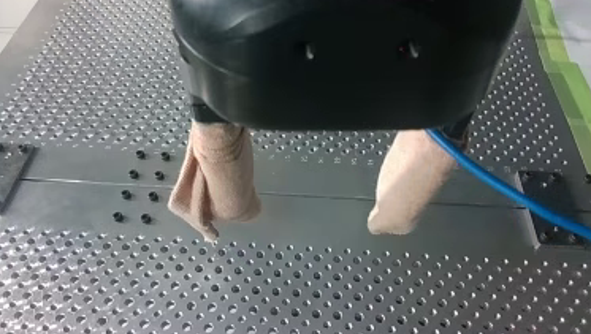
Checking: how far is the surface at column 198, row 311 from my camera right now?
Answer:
The depth is 457 mm.
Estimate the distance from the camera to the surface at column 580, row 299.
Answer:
Its depth is about 472 mm.
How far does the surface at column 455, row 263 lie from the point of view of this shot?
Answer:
496 mm from the camera.
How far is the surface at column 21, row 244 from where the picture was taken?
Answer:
Approximately 503 mm.
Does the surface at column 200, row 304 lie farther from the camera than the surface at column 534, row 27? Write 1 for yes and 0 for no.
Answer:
0
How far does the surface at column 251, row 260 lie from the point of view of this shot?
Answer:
The surface at column 251, row 260 sits about 496 mm away.
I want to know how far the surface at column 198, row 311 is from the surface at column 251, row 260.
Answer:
~73 mm
